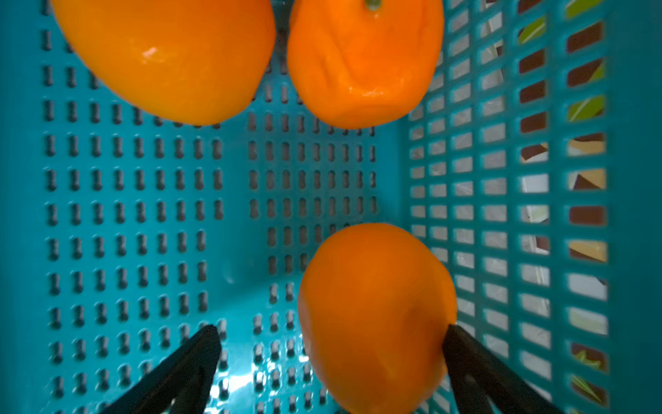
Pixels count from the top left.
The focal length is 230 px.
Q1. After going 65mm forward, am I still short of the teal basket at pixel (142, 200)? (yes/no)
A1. No.

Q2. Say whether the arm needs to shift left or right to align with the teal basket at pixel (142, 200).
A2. Left for the teal basket at pixel (142, 200).

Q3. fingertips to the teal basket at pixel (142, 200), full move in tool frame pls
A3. It's 94mm to the left, 38mm up and 41mm forward in the gripper's frame.

